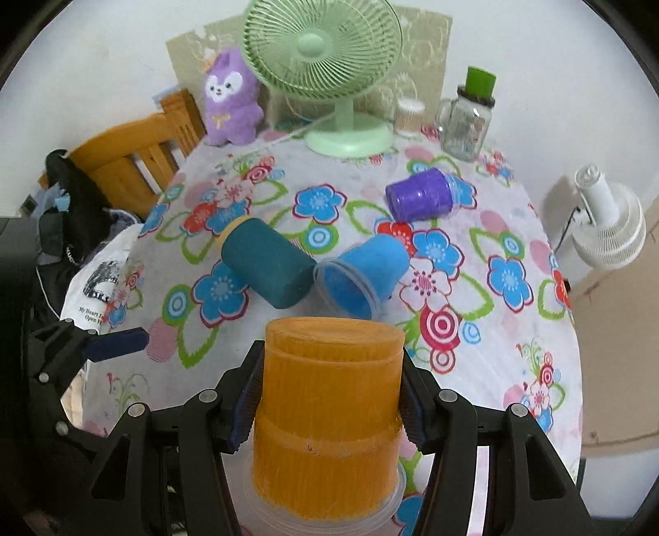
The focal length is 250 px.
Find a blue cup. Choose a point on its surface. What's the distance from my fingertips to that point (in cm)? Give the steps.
Where the fingertips would meet: pixel (329, 352), depth ≈ 12.9 cm
Blue cup: pixel (378, 269), depth ≈ 22.6 cm
Ahead = object depth - fingertip depth = 22.6 - 12.9 = 9.7 cm
Right of the fingertips ≈ 4.5 cm
Down from the fingertips ≈ -4.8 cm
Straight-line distance = √(ahead² + right² + down²) = √(9.7² + 4.5² + (-4.8)²) = 11.7 cm
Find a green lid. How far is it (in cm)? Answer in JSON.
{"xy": [479, 88], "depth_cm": 27.3}
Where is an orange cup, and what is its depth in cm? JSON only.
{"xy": [328, 421], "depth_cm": 7.2}
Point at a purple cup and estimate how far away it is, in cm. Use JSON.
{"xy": [426, 196], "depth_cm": 28.2}
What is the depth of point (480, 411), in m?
0.070
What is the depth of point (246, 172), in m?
0.408
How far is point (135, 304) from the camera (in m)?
0.293
